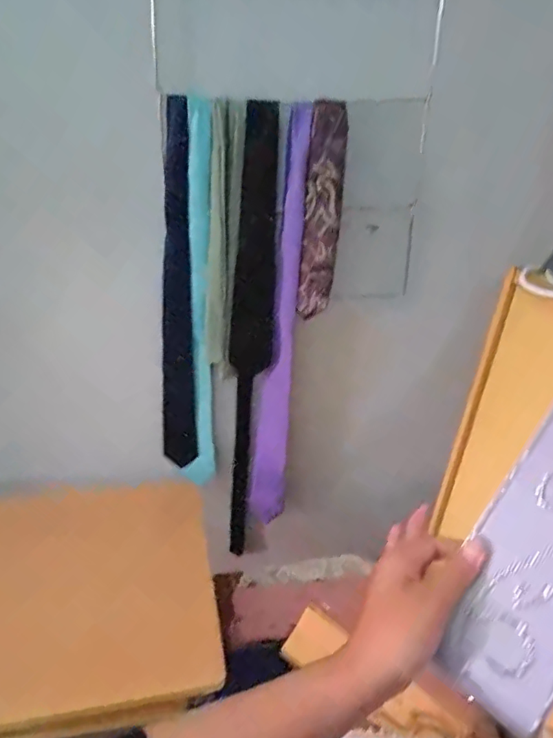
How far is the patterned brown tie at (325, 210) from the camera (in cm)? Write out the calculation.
Edges: (332, 100), (314, 315)
Real size ≈ 37.5 cm
Size in the image = √((332 − 314)² + (315 − 100)²) = 216 px
Focal length ≈ 520 px
Depth = focal length × real size ÷ size in the image = 520 × 37.5 ÷ 216 = 90.3 cm
